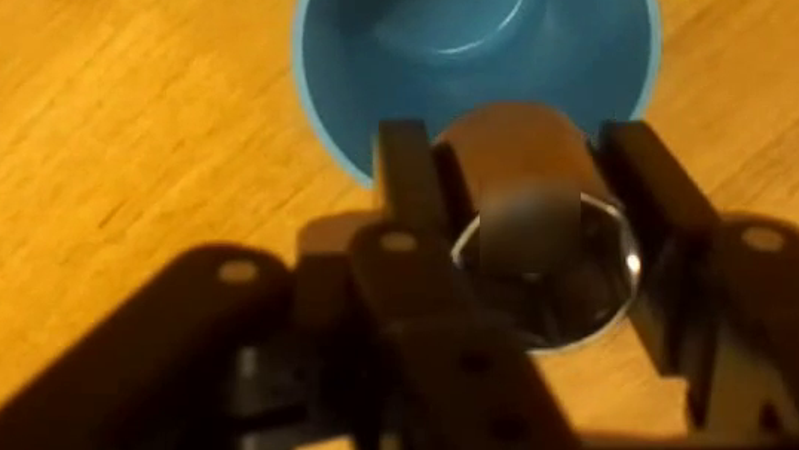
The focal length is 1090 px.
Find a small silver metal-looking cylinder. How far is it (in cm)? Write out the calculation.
Location: (545, 253)
Opposite edges: (473, 110), (590, 337)
Size in the image = √((590 - 473)² + (337 - 110)²) = 255 px
Physical size ≈ 3.8 cm
Depth = focal length · physical size / size in the image = 1090 · 3.8 / 255 = 16.2 cm
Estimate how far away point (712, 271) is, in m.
0.131
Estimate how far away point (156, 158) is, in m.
0.331
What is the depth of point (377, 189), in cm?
14.9
